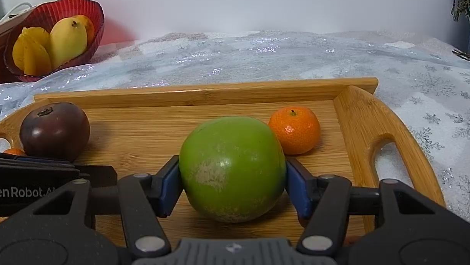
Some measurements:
The span of the green apple from edge to edge is 4.7 cm.
Relative to the camera, the green apple sits at a depth of 11.2 cm.
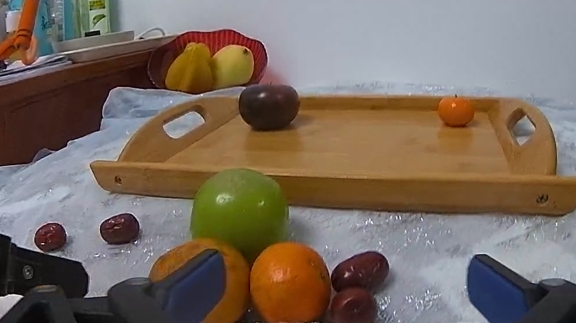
The span of the dark round fruit from edge to edge is 6.4 cm.
Relative to the camera, the wooden tray sits at a depth of 28.0 cm.
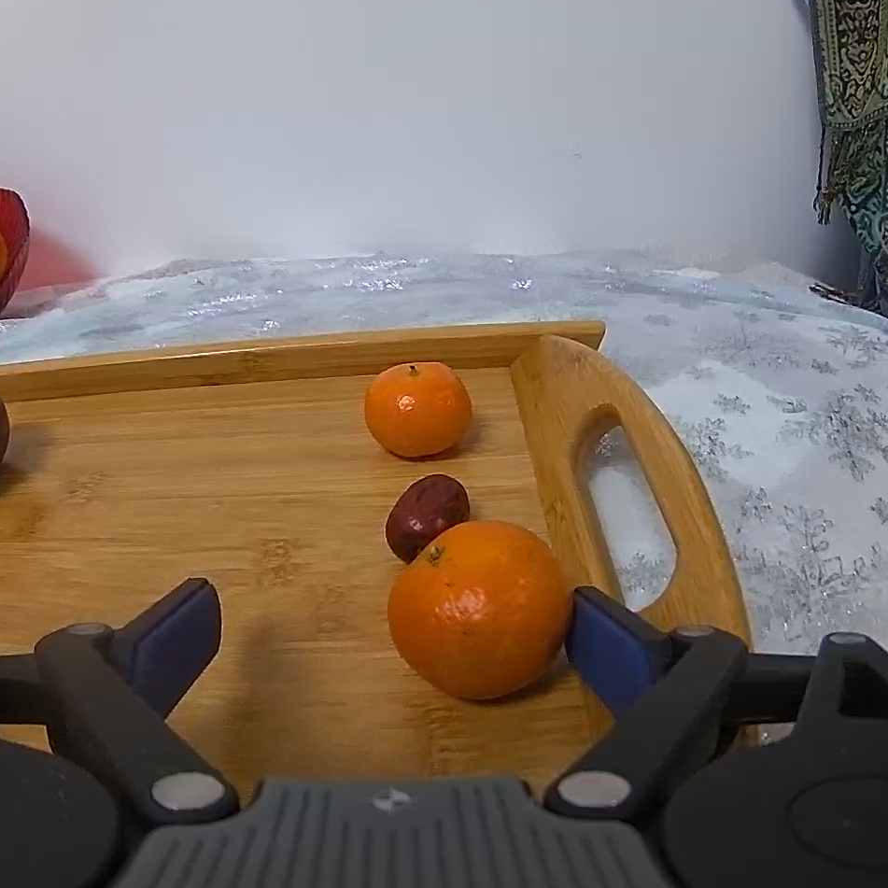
The span of the tangerine from edge to edge is 4.0 cm.
Relative to the camera, the tangerine sits at a depth of 13.7 cm.
